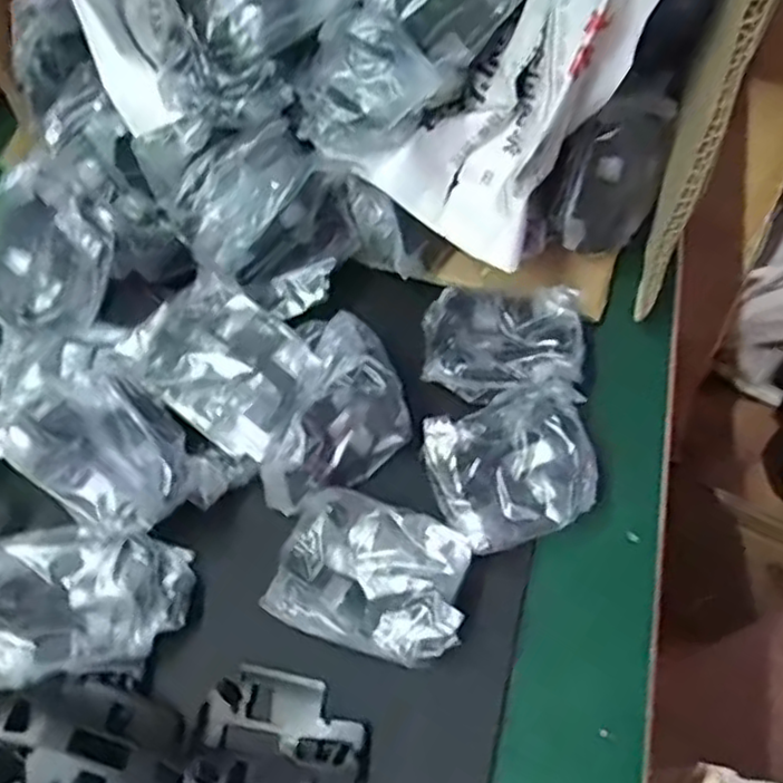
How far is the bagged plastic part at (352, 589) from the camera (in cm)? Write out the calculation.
Edge pixels: (279, 554), (464, 617)
Real size ≈ 7.9 cm
Size in the image = √((464 - 279)² + (617 - 554)²) = 195 px
Focal length ≈ 770 px
Depth = focal length · real size / size in the image = 770 · 7.9 / 195 = 31.2 cm
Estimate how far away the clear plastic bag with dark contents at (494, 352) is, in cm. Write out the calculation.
Edge pixels: (424, 343), (585, 343)
Real size ≈ 7.5 cm
Size in the image = 585 - 424 = 161 px
Depth = focal length · real size / size in the image = 770 · 7.5 / 161 = 35.9 cm
